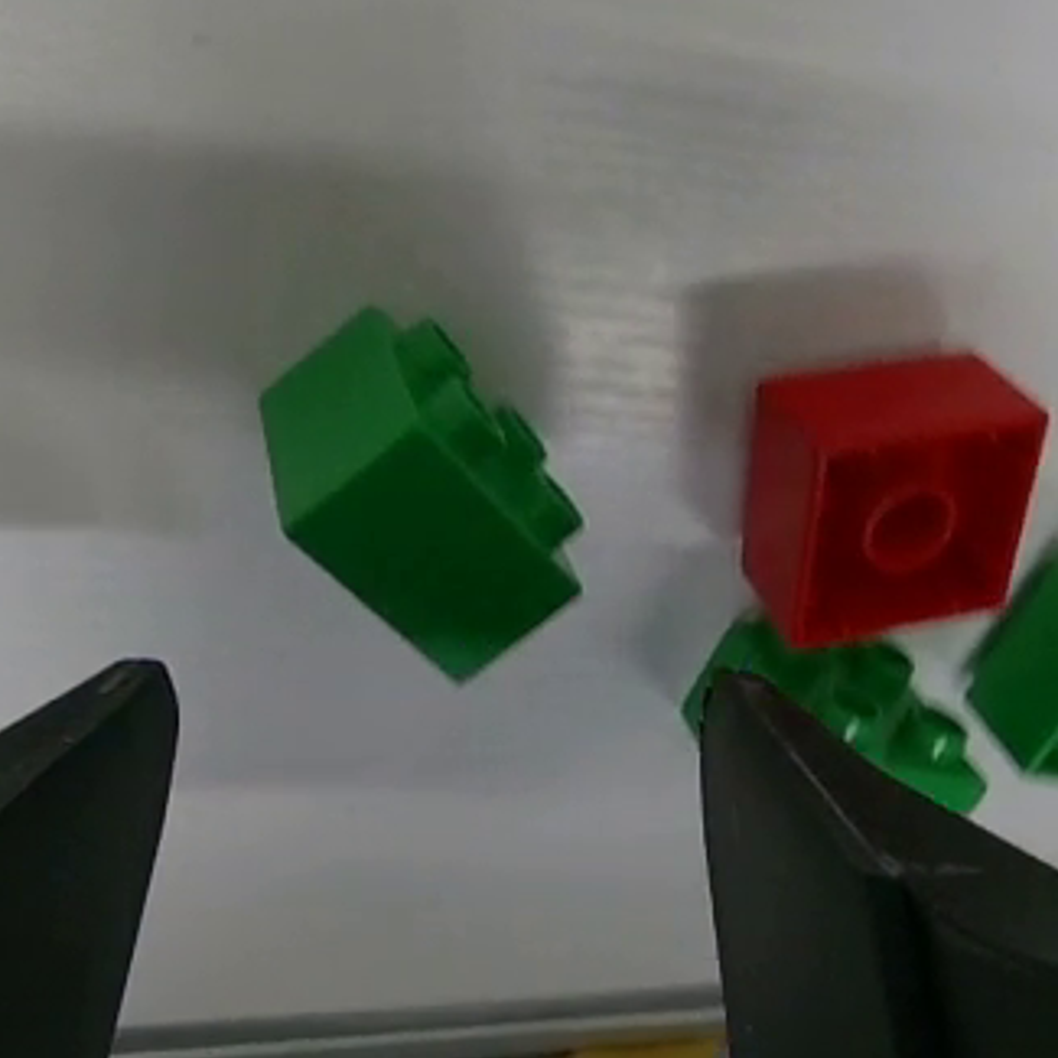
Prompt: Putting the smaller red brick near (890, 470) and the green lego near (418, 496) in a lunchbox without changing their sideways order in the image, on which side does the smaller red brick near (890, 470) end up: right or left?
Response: right

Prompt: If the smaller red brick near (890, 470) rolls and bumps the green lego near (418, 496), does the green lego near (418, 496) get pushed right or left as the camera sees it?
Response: left

